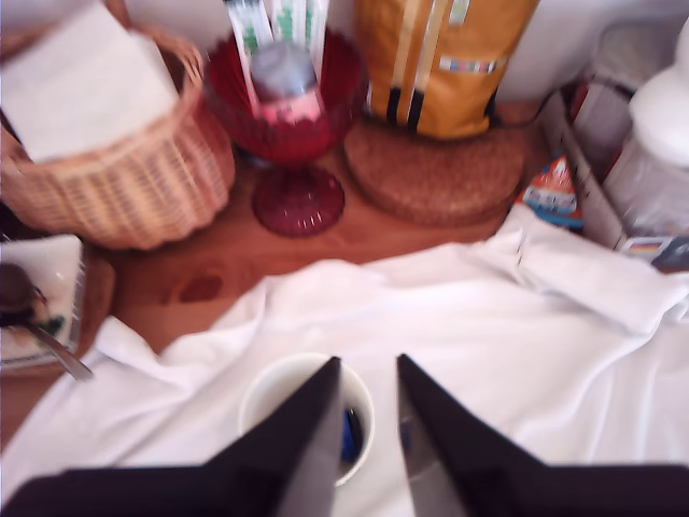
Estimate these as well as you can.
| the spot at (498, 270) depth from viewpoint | 548 millimeters. |
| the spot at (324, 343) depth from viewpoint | 492 millimeters. |
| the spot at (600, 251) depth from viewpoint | 516 millimeters. |
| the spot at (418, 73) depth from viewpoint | 549 millimeters. |
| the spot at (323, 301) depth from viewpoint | 516 millimeters. |
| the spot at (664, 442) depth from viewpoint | 433 millimeters. |
